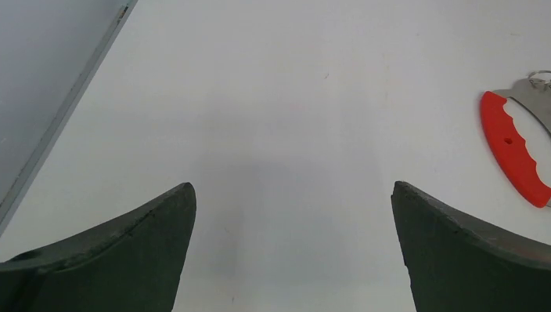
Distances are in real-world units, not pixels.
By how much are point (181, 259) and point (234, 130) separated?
18.0cm

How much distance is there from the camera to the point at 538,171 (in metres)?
0.256

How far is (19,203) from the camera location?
0.920ft

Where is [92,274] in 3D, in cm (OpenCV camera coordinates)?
(-4.1, 2.7, 7.9)

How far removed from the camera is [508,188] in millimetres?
250

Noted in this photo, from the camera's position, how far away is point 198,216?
25.9cm

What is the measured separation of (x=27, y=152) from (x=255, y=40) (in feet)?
0.851

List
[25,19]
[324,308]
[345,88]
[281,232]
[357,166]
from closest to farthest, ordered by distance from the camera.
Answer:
1. [324,308]
2. [281,232]
3. [357,166]
4. [345,88]
5. [25,19]

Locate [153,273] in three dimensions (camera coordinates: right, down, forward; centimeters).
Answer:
(-3.8, 3.7, 10.9)

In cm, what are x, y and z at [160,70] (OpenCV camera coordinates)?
(-11.9, -9.0, 35.7)

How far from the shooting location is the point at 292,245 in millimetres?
240

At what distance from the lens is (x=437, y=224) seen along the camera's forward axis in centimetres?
10.1

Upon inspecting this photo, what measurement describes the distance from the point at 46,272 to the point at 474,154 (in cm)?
29.4

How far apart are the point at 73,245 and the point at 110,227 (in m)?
0.013

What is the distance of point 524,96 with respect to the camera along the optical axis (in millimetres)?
300

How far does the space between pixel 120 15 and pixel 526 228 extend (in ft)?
1.738

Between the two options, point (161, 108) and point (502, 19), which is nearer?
point (161, 108)

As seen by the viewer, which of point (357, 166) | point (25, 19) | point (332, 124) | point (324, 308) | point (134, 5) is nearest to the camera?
point (324, 308)

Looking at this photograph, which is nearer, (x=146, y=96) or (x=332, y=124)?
(x=332, y=124)

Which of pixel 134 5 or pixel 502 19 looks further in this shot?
pixel 134 5

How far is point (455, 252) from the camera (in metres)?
0.089

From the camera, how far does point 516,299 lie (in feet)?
0.210

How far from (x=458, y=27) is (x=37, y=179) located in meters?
0.443
